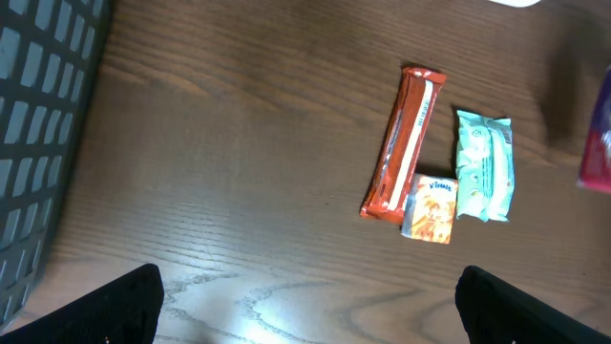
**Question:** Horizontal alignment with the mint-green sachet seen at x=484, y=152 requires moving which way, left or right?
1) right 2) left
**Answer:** 1) right

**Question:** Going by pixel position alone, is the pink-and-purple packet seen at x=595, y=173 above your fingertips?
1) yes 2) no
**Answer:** 1) yes

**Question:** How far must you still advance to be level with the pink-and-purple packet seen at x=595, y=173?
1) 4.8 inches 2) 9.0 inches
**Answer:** 2) 9.0 inches

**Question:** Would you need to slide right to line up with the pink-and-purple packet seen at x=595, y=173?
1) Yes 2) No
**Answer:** 1) Yes

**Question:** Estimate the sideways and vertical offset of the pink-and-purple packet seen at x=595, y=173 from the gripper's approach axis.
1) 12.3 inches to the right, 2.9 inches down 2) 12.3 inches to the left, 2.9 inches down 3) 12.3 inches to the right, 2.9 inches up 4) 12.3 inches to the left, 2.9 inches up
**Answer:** 1) 12.3 inches to the right, 2.9 inches down

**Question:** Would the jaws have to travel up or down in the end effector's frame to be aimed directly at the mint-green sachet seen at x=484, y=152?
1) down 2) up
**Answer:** 1) down

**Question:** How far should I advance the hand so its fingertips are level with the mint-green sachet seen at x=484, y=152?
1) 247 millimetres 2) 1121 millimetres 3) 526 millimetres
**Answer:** 1) 247 millimetres

